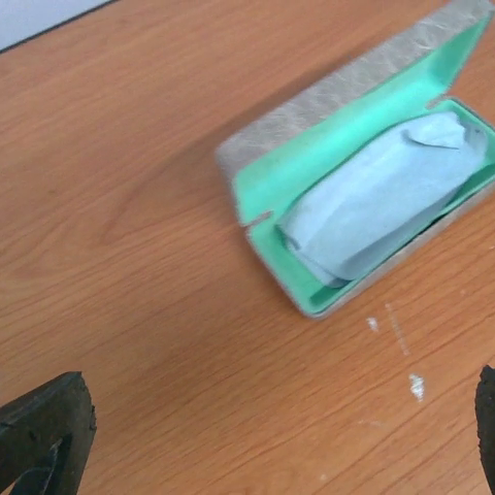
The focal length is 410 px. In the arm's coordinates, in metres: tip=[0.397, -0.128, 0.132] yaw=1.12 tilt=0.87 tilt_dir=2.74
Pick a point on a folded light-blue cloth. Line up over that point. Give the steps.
Folded light-blue cloth: at (382, 196)
Where the gripper would land: (296, 417)
Offset right in the image ≈ 0.056 m
Offset up in the image ≈ 0.126 m
Image right, in the arm's axes = (cos(yaw), sin(yaw)) = (cos(1.12), sin(1.12)) = (0.436, 0.900)
Image up, in the arm's axes = (-sin(yaw), cos(yaw)) = (-0.900, 0.436)
Move = offset right × image right + offset up × image up = 0.056 × (0.436, 0.900) + 0.126 × (-0.900, 0.436) = (-0.089, 0.105) m
Target = tip + move = (0.397, -0.128) + (-0.089, 0.105) = (0.308, -0.023) m
Length of the move = √((-0.089)² + 0.105²) = 0.138 m
Lined up before the move (within 0.02 m)? 0.138 ≥ 0.02, so no
